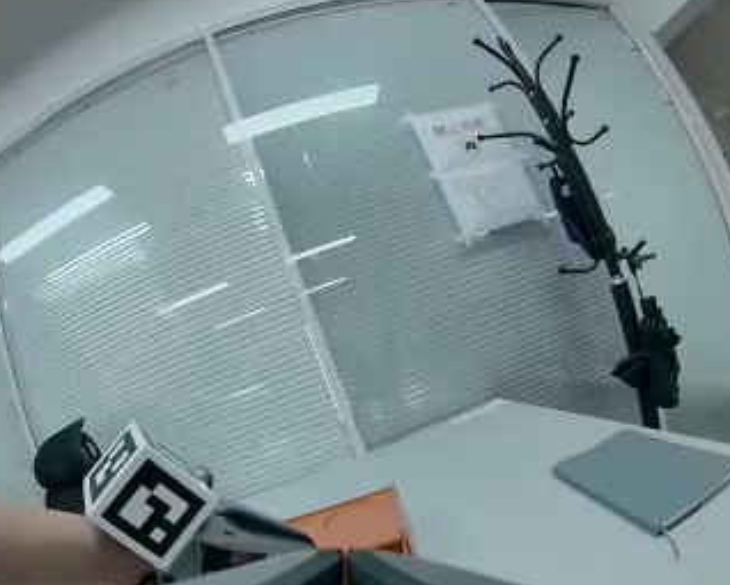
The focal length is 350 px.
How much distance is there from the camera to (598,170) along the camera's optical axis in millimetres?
1287

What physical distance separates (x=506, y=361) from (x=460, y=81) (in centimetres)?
104.4

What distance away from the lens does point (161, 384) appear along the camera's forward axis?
37.00 inches

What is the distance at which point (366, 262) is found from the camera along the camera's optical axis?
1.080m

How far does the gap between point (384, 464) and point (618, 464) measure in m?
0.554

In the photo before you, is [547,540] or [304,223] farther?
[304,223]

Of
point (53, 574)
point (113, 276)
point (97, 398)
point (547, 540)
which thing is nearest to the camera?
point (53, 574)

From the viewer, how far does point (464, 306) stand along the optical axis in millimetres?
1077

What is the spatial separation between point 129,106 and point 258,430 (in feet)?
4.313

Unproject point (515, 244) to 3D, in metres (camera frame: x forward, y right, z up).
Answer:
(1.138, 0.498, 0.172)

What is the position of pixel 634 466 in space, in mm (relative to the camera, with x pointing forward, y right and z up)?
(360, 367, -210)

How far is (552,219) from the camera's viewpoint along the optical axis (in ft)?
3.841

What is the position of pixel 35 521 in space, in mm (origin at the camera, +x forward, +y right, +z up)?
(134, -214, -135)

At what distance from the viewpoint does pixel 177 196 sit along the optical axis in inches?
42.48

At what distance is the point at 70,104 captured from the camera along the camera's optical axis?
1131mm

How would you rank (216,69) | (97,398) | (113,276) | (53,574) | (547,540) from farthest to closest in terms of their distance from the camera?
1. (216,69)
2. (113,276)
3. (97,398)
4. (547,540)
5. (53,574)

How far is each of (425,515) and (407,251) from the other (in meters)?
0.785

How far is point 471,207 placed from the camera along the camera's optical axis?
1141 millimetres

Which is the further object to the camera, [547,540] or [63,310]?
[63,310]

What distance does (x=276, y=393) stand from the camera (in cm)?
96.2

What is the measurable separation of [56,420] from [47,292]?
463 millimetres

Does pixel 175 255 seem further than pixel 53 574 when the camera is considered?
Yes

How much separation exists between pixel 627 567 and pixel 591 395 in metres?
0.989
